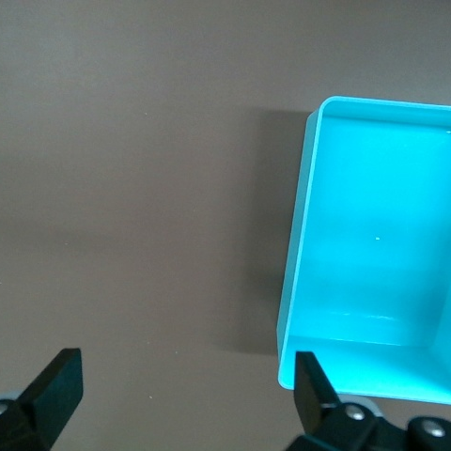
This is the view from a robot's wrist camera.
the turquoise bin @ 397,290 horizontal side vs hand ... right
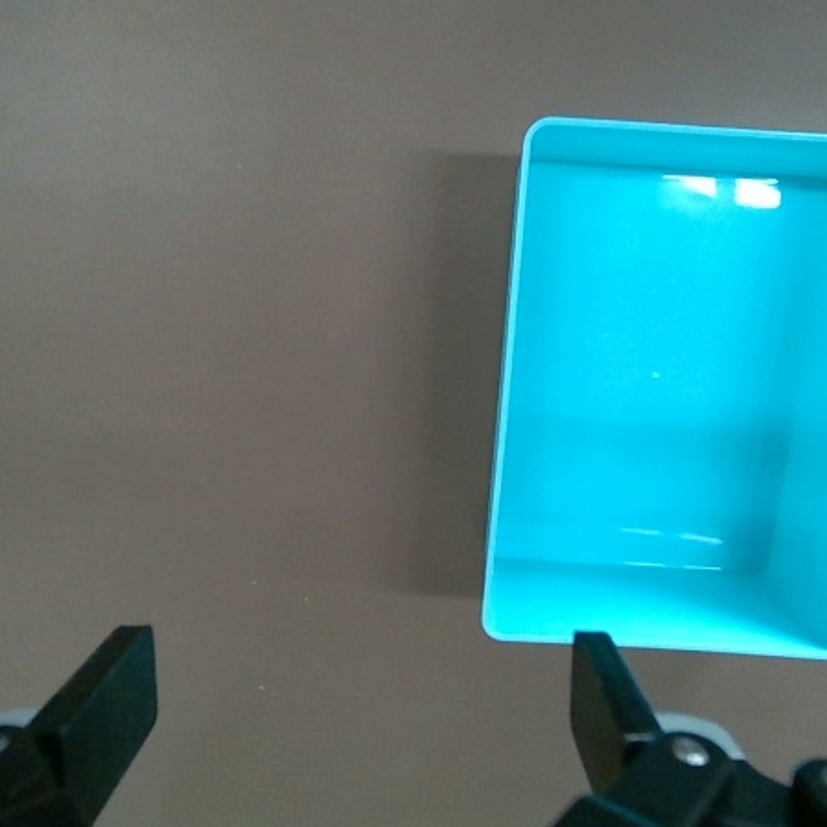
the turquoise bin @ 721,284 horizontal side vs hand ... right
